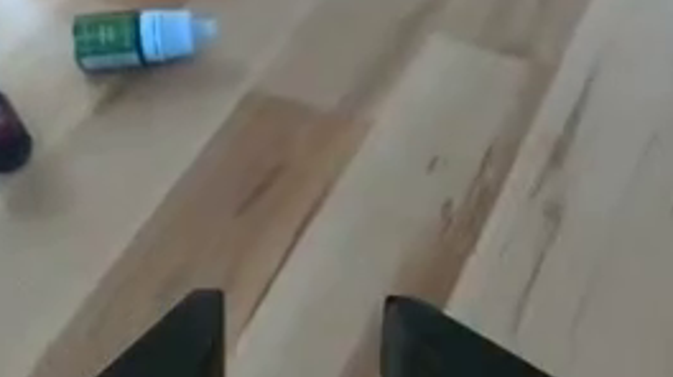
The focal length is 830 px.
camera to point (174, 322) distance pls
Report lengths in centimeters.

roughly 9.3 cm

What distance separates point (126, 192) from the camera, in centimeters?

roughly 24.9 cm

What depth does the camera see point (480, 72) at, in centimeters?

roughly 28.3 cm

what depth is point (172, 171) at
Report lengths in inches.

roughly 10.0 in

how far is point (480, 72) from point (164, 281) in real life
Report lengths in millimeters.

roughly 128 mm

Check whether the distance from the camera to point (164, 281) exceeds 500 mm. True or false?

false

